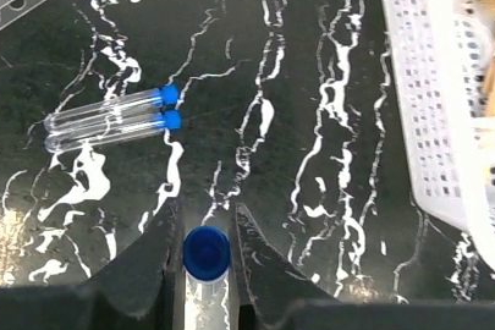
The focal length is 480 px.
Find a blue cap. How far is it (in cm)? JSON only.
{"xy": [207, 246], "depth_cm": 12.5}
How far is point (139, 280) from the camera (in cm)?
8.5
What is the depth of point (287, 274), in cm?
9.0
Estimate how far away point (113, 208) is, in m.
0.31
